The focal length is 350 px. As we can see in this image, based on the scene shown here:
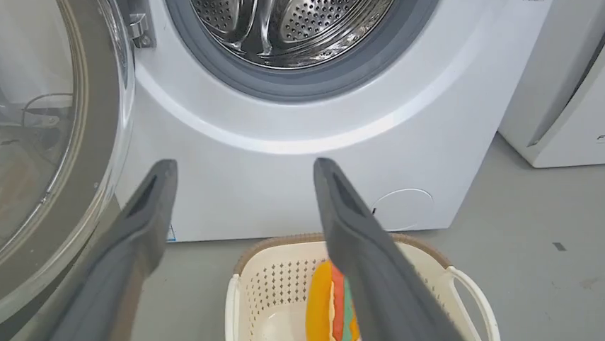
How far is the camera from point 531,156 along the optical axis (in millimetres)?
902

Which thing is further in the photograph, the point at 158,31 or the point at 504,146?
the point at 504,146

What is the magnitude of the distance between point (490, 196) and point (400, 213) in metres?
0.297

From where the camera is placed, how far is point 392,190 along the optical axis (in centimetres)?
62.2

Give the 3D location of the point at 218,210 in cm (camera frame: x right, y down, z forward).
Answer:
(-15.0, 7.0, 60.0)

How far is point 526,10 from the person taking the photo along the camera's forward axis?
1.455ft

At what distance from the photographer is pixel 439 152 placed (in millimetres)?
578

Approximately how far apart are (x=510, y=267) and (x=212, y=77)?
0.635 meters

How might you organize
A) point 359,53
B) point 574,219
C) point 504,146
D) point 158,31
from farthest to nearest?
point 504,146 → point 574,219 → point 359,53 → point 158,31

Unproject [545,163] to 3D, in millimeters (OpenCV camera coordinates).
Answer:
(573, -18, 896)

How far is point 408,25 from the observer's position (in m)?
0.455

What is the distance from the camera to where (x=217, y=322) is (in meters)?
0.569

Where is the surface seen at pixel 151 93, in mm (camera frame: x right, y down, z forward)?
(-205, -104, 441)

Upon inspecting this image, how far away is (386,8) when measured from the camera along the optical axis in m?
0.474

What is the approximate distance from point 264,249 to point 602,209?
77.0cm

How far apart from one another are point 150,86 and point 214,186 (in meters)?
0.193

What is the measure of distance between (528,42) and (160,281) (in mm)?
676

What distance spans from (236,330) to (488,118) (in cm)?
46.1

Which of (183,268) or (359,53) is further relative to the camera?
(183,268)

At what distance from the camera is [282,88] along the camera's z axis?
48.8 cm

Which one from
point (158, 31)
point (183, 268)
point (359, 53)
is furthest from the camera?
point (183, 268)

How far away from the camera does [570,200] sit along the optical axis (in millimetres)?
839

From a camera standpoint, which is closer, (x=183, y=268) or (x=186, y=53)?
(x=186, y=53)
